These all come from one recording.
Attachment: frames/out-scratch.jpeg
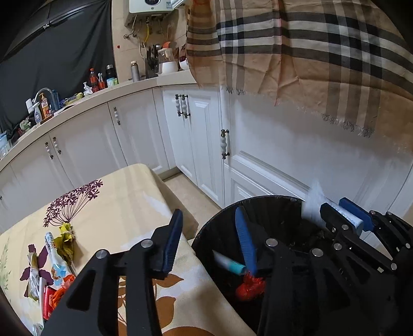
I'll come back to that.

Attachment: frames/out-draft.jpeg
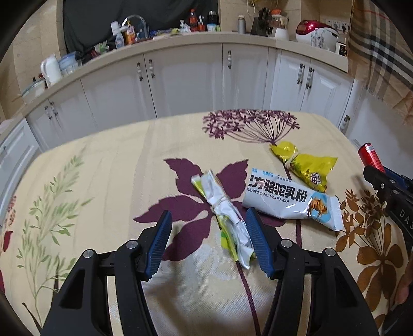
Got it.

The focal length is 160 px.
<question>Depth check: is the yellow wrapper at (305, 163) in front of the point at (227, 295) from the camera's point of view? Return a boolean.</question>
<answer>False</answer>
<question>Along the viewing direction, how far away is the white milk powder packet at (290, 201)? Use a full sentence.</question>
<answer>In camera coordinates, the white milk powder packet at (290, 201) has a depth of 4.8 inches.</answer>
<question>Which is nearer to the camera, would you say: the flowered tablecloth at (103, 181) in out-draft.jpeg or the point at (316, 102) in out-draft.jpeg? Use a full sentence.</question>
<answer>Weighing the flowered tablecloth at (103, 181) in out-draft.jpeg against the point at (316, 102) in out-draft.jpeg for camera distance, the nearer is the flowered tablecloth at (103, 181) in out-draft.jpeg.</answer>
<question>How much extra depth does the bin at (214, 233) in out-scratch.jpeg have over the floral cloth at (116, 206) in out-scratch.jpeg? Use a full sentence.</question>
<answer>Relative to the camera, the bin at (214, 233) in out-scratch.jpeg is deeper than the floral cloth at (116, 206) in out-scratch.jpeg by 2.7 inches.</answer>
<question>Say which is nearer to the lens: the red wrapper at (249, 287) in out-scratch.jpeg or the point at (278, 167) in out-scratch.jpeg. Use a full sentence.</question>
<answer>The red wrapper at (249, 287) in out-scratch.jpeg and the point at (278, 167) in out-scratch.jpeg differ in depth, and the closer of them is the red wrapper at (249, 287) in out-scratch.jpeg.</answer>
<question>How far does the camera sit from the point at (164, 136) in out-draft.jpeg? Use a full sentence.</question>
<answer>The estimated depth of the point at (164, 136) in out-draft.jpeg from the camera is 8.7 inches.</answer>
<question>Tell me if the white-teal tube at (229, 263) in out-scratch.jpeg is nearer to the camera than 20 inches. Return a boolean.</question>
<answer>True</answer>
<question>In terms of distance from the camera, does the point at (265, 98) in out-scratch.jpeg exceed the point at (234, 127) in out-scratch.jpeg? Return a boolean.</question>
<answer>False</answer>
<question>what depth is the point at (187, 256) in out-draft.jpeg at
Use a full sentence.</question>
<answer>The range from the camera to the point at (187, 256) in out-draft.jpeg is 4.4 inches.</answer>
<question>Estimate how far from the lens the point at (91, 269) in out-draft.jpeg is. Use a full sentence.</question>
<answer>The point at (91, 269) in out-draft.jpeg sits 2.0 inches from the camera.</answer>
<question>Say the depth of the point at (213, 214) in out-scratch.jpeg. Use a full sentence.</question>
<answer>The scene depth at the point at (213, 214) in out-scratch.jpeg is 36.9 inches.</answer>
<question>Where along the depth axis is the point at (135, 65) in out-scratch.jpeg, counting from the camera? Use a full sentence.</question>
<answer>The photo places the point at (135, 65) in out-scratch.jpeg at a depth of 40.0 inches.</answer>
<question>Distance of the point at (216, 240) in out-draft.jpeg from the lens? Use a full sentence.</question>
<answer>Relative to the camera, the point at (216, 240) in out-draft.jpeg sits at a depth of 4.7 inches.</answer>
